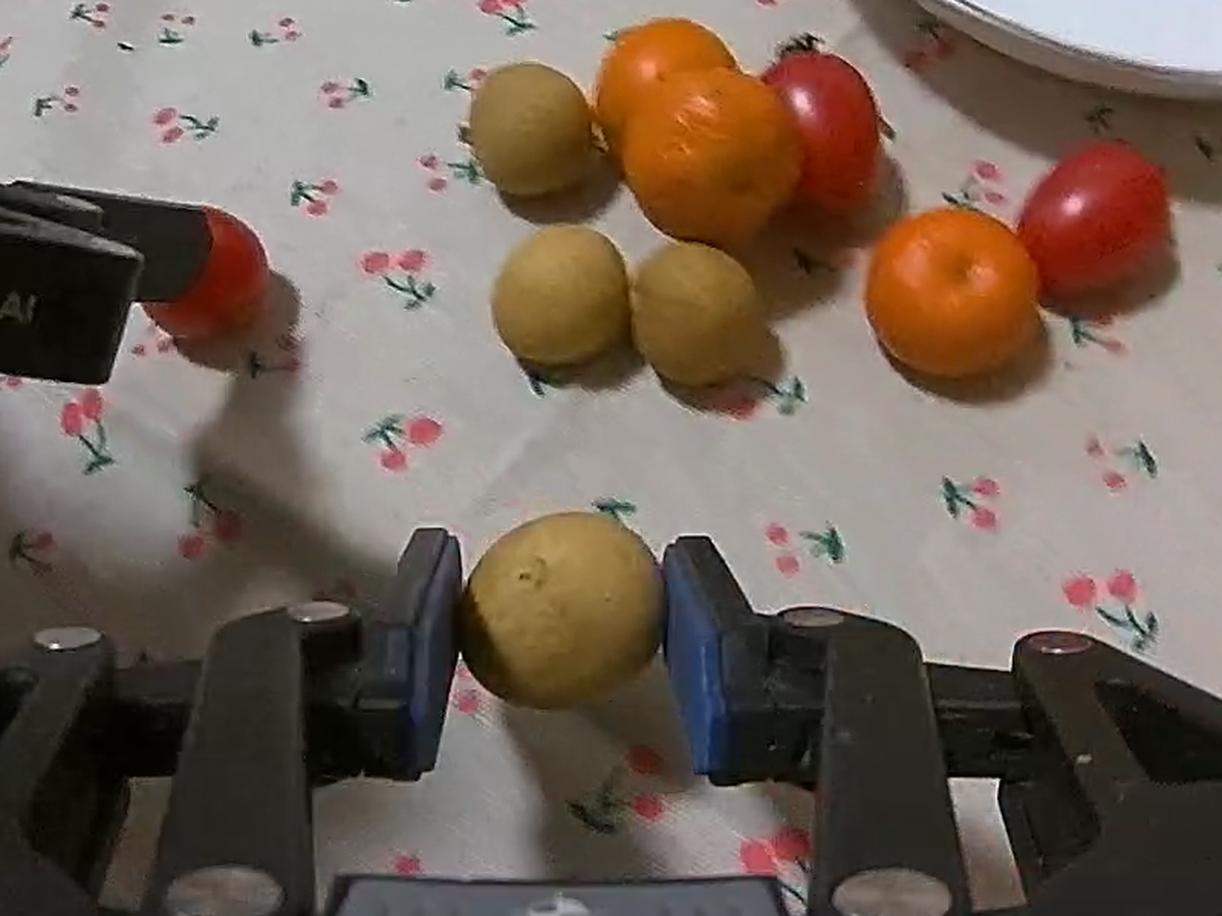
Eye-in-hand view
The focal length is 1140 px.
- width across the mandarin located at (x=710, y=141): 34 millimetres
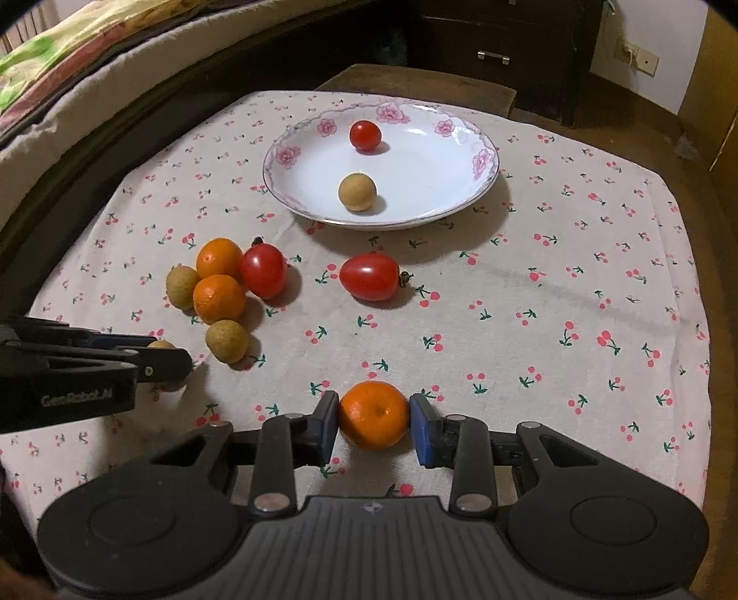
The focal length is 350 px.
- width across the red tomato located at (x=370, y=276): 36 millimetres
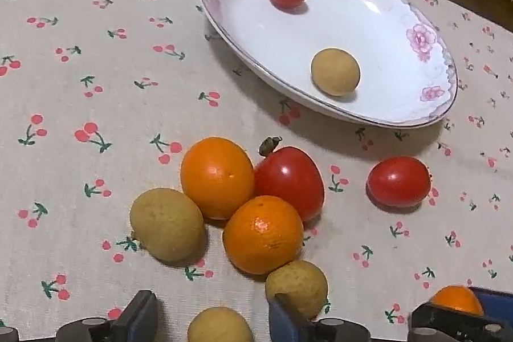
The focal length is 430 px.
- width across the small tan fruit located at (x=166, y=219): 33 millimetres
